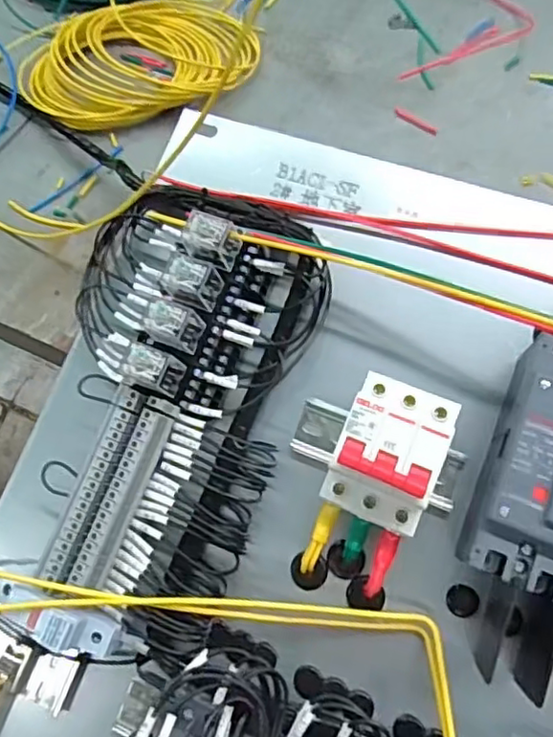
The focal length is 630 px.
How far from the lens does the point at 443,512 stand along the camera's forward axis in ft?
1.285

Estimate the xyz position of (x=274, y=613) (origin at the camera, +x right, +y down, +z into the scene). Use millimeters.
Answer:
(-2, 142, 374)

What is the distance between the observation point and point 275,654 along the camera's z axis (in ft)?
1.275

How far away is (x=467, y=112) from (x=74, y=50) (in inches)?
14.71

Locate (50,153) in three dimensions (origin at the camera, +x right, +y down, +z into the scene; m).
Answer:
(-0.208, -0.197, 0.557)

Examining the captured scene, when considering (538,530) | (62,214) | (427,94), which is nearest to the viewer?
(538,530)

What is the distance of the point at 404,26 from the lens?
649 millimetres

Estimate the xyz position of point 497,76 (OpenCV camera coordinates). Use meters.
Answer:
(0.214, -0.283, 0.606)

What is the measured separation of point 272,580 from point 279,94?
43.4 cm

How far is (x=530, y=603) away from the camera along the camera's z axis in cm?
37.1

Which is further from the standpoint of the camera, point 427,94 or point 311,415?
point 427,94

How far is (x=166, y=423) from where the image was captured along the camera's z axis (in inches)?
15.07

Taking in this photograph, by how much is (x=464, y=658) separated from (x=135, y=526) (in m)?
0.206

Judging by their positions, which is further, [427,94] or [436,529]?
[427,94]

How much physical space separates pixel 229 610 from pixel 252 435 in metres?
0.105

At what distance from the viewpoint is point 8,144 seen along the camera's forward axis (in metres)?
0.561

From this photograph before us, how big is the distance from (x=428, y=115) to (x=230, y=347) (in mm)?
325

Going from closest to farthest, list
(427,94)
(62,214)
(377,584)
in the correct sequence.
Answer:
(377,584) → (62,214) → (427,94)

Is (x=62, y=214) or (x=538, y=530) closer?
(x=538, y=530)

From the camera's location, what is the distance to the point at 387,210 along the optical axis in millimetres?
437

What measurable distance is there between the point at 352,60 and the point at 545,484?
1.543 feet

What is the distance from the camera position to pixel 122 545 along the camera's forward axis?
0.377 m

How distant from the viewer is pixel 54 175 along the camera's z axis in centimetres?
54.5
